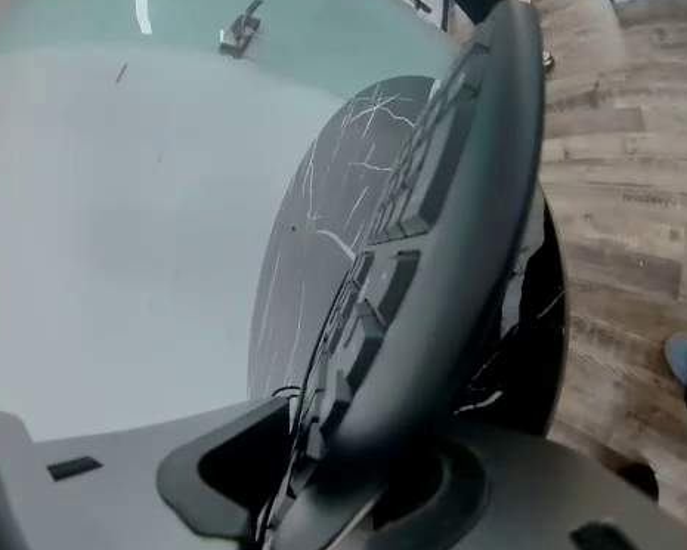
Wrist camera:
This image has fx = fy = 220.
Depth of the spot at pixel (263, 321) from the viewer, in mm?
551 millimetres
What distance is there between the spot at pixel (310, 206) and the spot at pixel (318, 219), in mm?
63 millimetres
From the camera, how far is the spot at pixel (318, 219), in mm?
345 millimetres
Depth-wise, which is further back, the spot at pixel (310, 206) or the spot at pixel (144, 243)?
the spot at pixel (144, 243)
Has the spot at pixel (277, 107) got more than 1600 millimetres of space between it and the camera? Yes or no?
no
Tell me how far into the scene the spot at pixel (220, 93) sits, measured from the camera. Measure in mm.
572 millimetres
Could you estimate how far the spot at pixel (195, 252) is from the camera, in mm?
642 millimetres
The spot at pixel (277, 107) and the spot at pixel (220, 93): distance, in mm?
197 millimetres
